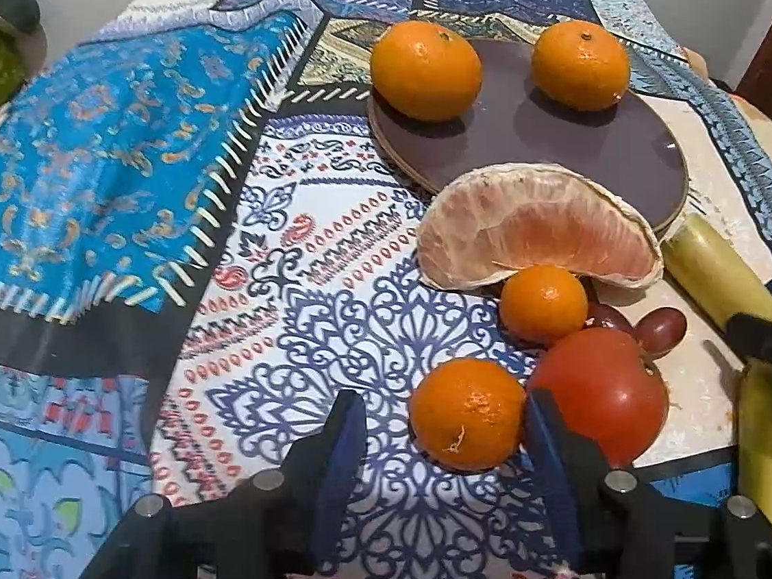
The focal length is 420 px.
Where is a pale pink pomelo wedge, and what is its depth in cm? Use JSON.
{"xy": [497, 220], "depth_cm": 15.6}
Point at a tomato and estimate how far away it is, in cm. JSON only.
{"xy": [607, 388], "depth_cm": 11.5}
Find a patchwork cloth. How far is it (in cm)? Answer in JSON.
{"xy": [173, 251], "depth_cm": 15.4}
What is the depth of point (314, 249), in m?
0.172
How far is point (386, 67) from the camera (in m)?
0.192
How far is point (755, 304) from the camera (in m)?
0.162
